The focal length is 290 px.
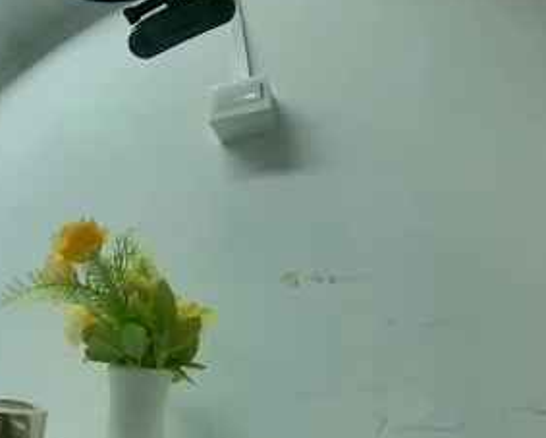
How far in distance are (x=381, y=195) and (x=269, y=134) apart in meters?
0.178

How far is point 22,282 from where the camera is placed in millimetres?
417

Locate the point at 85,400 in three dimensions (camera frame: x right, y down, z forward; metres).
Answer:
(-0.244, 0.242, 0.287)

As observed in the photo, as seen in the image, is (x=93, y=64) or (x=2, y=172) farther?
(x=93, y=64)

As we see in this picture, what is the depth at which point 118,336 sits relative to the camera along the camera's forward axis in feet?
0.613

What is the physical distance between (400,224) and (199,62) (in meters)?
0.483

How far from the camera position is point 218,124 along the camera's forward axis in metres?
0.434

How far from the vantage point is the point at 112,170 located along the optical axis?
0.491 metres

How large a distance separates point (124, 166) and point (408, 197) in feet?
1.426

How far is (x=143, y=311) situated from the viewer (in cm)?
20.3

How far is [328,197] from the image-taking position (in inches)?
15.17

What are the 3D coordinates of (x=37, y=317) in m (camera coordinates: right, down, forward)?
(-0.396, 0.151, 0.371)

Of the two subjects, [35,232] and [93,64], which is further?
[93,64]

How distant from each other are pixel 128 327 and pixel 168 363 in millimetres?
52

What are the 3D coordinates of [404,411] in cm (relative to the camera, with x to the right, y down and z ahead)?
(14.2, 17.2, 25.5)

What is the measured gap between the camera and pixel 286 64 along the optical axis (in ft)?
1.733

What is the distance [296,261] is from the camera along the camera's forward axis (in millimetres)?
349

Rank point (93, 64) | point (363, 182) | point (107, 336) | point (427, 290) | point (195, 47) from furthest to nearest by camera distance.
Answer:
point (93, 64), point (195, 47), point (363, 182), point (427, 290), point (107, 336)

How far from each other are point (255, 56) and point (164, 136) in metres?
0.226

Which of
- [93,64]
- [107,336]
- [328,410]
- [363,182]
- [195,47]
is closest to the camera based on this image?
[107,336]

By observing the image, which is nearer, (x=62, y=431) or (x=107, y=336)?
(x=107, y=336)

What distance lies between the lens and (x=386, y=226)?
356 millimetres

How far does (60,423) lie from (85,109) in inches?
27.50
